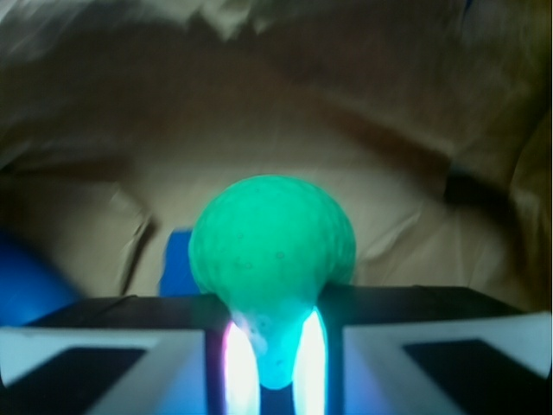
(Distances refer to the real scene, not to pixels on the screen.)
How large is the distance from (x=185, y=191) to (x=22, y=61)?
0.082 meters

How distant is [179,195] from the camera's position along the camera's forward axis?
14.1 centimetres

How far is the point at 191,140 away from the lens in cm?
13.8

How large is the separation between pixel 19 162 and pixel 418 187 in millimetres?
204

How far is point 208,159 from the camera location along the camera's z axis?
14.3 cm

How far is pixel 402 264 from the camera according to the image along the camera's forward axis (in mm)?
126

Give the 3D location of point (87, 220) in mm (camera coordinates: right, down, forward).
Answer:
(-87, 5, 138)

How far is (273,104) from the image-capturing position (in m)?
0.121

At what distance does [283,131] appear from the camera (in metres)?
0.132

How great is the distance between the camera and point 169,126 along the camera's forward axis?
0.133 metres

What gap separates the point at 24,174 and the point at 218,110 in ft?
0.377

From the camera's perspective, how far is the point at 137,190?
142 millimetres

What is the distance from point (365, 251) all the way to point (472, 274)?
48 mm

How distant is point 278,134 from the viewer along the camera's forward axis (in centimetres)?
13.4

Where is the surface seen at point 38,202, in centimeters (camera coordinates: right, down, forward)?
(-11.7, -0.5, 14.2)

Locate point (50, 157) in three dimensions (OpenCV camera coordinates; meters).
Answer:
(-0.112, -0.028, 0.143)

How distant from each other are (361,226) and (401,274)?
2.7cm
